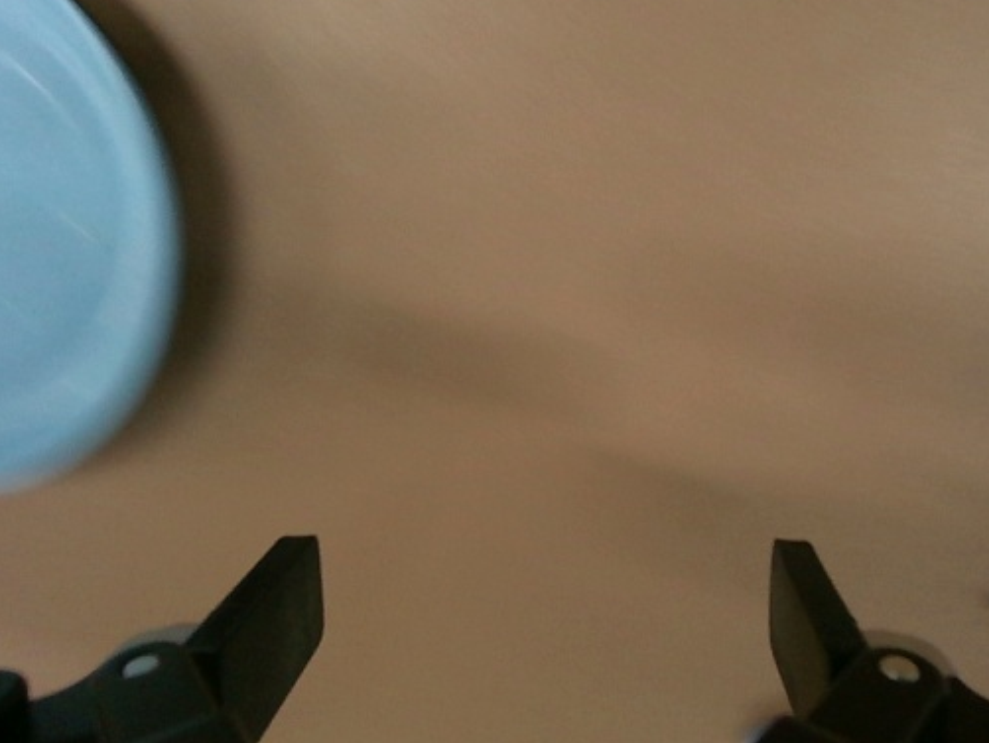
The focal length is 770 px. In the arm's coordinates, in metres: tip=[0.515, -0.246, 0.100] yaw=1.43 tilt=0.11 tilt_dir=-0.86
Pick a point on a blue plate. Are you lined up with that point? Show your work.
Blue plate: at (67, 235)
Spot straight below the gripper: (585, 421)
Offset right in the picture: about -0.180 m
Offset up in the picture: about 0.067 m
Picture right, in the arm's axes = (cos(yaw), sin(yaw)) = (cos(1.43), sin(1.43)) = (0.140, 0.990)
Picture up, in the arm's axes = (-sin(yaw), cos(yaw)) = (-0.990, 0.140)
Move = offset right * picture right + offset up * picture up = -0.180 * (0.140, 0.990) + 0.067 * (-0.990, 0.140) = (-0.092, -0.169) m
New position = tip + move = (0.515, -0.246) + (-0.092, -0.169) = (0.423, -0.415) m
Length of the move = sqrt((-0.092)^2 + (-0.169)^2) = 0.192 m
Lined up (within 0.02 m)? 0.192 >= 0.02, so no
